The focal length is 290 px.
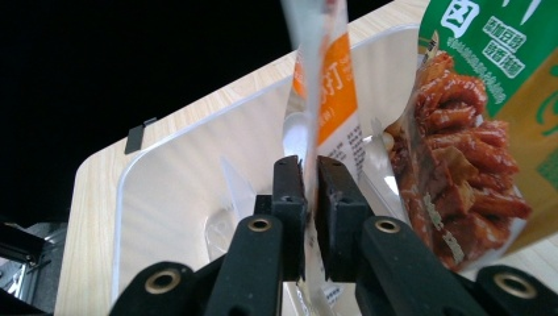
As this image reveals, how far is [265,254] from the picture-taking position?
0.06m

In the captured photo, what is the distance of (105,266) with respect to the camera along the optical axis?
0.27 metres

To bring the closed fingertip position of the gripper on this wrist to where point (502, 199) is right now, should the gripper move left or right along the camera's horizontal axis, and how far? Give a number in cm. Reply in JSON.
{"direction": "right", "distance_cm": 8.2}

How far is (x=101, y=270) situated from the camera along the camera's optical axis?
26.6 cm

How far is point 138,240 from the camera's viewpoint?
177 millimetres

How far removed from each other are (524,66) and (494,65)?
1.6 centimetres

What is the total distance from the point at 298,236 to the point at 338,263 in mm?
13

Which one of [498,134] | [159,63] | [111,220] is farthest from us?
[159,63]

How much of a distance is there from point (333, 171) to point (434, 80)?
12.3 centimetres

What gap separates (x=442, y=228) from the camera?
0.15 metres

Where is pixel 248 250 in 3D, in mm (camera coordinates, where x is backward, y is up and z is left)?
(-62, -20, 6)

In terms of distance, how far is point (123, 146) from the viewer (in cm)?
37.1

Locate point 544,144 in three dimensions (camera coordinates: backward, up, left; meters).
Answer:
(-0.101, 0.005, -0.095)

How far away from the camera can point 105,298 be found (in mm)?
248

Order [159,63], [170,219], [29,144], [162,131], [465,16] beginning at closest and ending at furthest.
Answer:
1. [465,16]
2. [170,219]
3. [162,131]
4. [159,63]
5. [29,144]

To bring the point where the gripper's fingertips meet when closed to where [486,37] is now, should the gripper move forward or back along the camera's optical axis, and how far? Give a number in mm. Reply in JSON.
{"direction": "forward", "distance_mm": 24}

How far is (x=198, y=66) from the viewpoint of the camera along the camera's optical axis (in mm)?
680

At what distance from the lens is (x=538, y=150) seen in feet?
0.34

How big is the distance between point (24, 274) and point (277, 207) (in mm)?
1466

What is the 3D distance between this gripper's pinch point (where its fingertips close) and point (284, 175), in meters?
0.02

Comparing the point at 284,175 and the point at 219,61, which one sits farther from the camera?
the point at 219,61

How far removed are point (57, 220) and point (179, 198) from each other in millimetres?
1138

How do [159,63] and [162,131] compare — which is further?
[159,63]

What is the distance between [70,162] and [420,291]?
1.04 metres

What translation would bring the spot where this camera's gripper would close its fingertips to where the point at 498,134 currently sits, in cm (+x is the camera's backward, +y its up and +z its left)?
(-0.9, 1.8, -8.5)

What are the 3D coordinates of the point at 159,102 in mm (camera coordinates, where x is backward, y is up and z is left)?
(-742, 148, 308)

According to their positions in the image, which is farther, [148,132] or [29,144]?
[29,144]
